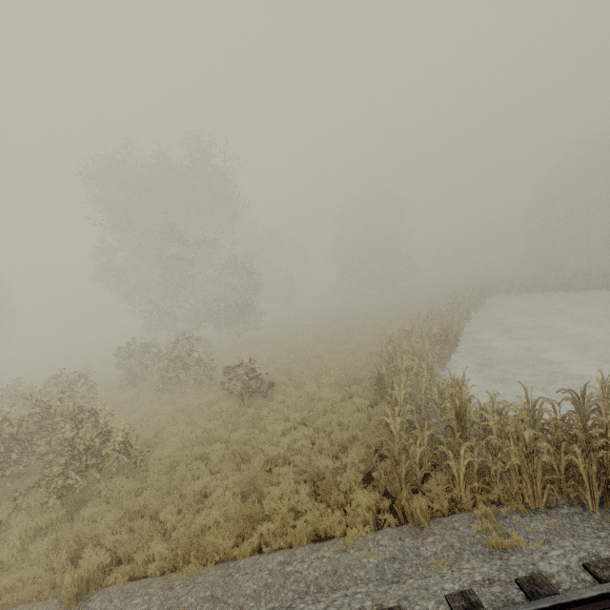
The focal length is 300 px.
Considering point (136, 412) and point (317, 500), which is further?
point (136, 412)

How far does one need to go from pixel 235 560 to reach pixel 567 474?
6760mm

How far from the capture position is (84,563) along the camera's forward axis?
5.65 m

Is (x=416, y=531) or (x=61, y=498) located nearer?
(x=416, y=531)

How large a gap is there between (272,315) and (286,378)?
97.8 feet

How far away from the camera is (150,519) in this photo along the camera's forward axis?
7547mm

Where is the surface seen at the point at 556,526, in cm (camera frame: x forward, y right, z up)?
(521, 429, -379)

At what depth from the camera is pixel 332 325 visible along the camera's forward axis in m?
28.8

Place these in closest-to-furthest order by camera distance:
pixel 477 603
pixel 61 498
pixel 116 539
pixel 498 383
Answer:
1. pixel 477 603
2. pixel 116 539
3. pixel 61 498
4. pixel 498 383

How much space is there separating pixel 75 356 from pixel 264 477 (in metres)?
35.0

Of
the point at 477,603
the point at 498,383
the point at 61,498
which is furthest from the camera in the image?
the point at 498,383

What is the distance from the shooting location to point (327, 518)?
640cm

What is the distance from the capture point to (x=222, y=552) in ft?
18.8

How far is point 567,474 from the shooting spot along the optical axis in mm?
6223

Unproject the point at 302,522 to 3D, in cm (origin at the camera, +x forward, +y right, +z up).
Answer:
(626, -5, -447)

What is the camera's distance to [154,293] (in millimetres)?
27656

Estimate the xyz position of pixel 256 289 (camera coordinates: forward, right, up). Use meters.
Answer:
(28.05, -4.43, 1.45)

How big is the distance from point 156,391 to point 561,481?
16.2 metres

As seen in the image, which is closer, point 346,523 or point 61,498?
point 346,523
